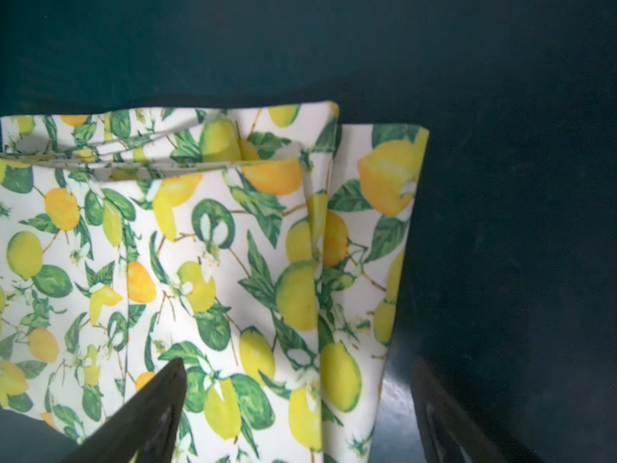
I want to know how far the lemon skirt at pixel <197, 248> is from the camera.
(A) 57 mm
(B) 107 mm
(B)
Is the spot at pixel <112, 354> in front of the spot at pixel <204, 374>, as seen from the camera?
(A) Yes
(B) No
(B)
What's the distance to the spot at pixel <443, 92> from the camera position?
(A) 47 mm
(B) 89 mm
(B)
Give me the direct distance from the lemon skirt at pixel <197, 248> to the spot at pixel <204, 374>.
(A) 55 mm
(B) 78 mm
(A)
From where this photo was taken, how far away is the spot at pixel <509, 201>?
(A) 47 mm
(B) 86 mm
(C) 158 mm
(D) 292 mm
(B)
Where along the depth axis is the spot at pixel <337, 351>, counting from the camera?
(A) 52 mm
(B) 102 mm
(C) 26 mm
(B)
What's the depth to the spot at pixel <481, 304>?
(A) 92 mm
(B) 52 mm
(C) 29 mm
(A)
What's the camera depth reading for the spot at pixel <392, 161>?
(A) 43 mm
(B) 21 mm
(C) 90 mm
(C)
